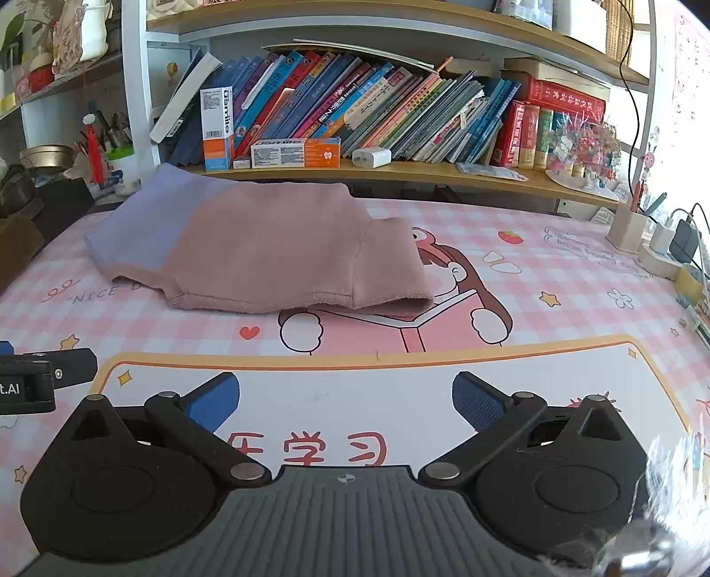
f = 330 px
Quick check: how far is the toothpaste boxes located at (295, 152) from the bookshelf located at (400, 171)? Answer: 16.9 centimetres.
Is the tabletop located at (555, 284) or is the bookshelf located at (400, 171) the farther one from the camera? Answer: The bookshelf.
How far does the toothpaste boxes located at (295, 152) lie from the point of view of this shot? Answer: 48.7 centimetres.
Give the depth of the spot at pixel (299, 157) relative to the camera. Answer: 49.2 centimetres.
Need depth of the spot at pixel (390, 45) from the camera. Answer: 53.6 centimetres.
